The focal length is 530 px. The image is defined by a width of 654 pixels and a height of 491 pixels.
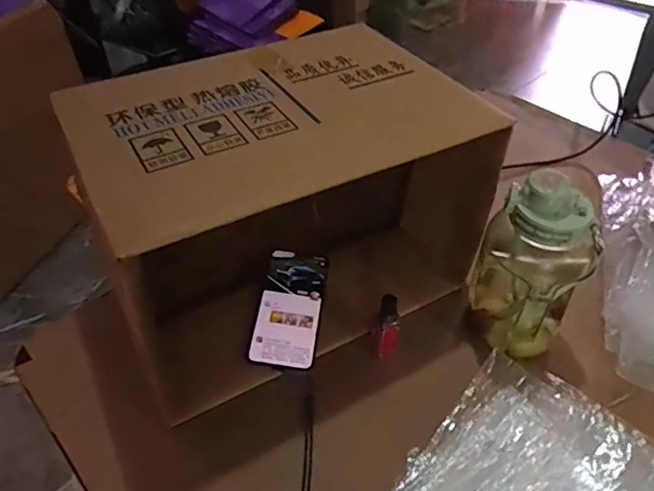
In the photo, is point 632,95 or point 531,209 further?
point 632,95

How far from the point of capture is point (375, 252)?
0.689m

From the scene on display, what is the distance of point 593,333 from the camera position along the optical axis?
598 mm

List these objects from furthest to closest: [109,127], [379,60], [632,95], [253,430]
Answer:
[632,95]
[379,60]
[253,430]
[109,127]

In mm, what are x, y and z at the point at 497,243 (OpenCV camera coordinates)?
(181, -2, 562)

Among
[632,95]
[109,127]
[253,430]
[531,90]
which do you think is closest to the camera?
[109,127]

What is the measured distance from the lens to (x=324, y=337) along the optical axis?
0.614 metres

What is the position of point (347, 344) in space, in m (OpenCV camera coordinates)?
(0.024, 0.115, 0.614)

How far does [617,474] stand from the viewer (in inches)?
18.93

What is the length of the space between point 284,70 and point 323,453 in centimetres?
41.3

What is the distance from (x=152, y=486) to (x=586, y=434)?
1.377 feet

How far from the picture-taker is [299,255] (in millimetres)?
669

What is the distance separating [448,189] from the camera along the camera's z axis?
0.622 metres

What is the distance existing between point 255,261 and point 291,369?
0.140m

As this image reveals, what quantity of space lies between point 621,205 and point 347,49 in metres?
0.489

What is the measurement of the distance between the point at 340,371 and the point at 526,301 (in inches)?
8.38

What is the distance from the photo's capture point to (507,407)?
51.9cm

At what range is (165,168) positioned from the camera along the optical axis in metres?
0.453

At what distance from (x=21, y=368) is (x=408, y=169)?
51.0 cm

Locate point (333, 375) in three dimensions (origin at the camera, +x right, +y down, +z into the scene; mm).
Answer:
(8, 144, 584)

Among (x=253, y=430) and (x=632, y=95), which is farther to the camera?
(x=632, y=95)

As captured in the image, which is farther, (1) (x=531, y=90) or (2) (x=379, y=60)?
(1) (x=531, y=90)

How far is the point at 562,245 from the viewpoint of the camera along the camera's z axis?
1.634ft
